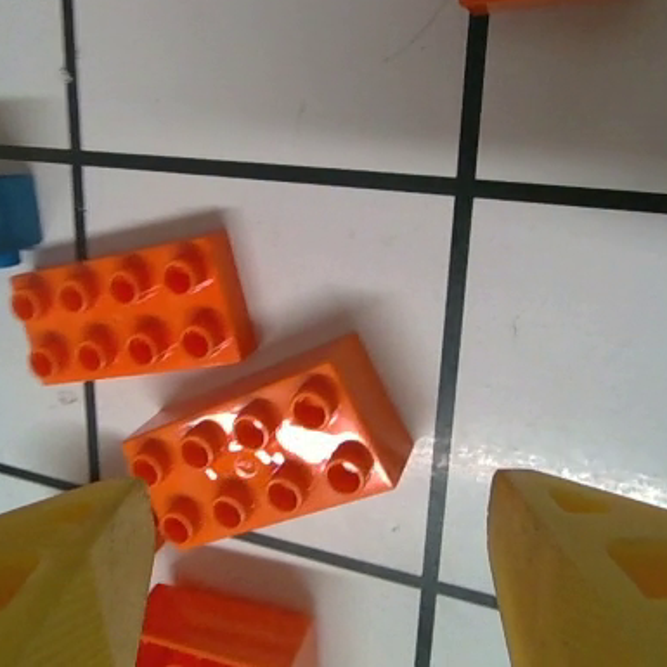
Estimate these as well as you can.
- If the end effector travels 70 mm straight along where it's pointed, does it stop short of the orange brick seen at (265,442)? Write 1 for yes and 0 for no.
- 0
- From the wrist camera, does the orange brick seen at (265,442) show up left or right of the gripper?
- left
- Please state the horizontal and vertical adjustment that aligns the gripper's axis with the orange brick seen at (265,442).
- 10 mm to the left, then 30 mm down
